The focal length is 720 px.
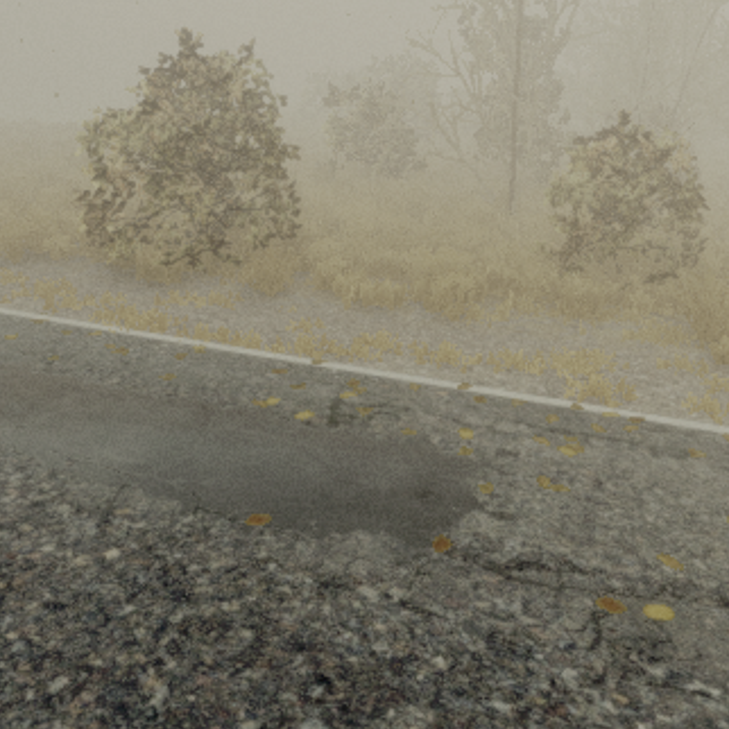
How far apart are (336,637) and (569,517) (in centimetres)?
170

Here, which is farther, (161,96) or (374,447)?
(161,96)

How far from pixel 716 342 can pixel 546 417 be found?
2710 millimetres

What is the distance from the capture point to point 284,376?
22.1 ft

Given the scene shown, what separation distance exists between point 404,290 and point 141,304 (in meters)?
3.30

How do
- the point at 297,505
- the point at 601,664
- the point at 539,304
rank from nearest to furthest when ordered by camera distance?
the point at 601,664 < the point at 297,505 < the point at 539,304

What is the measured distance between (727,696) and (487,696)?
41.6 inches

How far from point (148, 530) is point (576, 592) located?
2.43 metres

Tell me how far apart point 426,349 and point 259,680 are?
4.51 metres

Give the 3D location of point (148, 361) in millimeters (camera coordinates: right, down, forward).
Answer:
(-2034, -96, 7048)

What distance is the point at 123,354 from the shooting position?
7.16 meters

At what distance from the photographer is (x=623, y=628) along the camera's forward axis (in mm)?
3770

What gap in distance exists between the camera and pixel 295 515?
183 inches

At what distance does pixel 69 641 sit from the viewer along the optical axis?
147 inches

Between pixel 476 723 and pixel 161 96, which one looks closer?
pixel 476 723

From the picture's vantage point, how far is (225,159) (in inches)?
438

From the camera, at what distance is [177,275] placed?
33.1 ft

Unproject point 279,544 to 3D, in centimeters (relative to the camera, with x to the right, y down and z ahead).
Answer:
(-47, 98, 439)

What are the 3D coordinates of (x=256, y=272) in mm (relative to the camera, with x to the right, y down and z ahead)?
(-1440, -1304, 9774)

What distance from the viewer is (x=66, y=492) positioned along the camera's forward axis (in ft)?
16.1

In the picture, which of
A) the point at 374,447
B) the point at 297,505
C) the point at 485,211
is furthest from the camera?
the point at 485,211

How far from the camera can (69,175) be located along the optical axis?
694 inches

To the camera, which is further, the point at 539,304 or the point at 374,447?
the point at 539,304
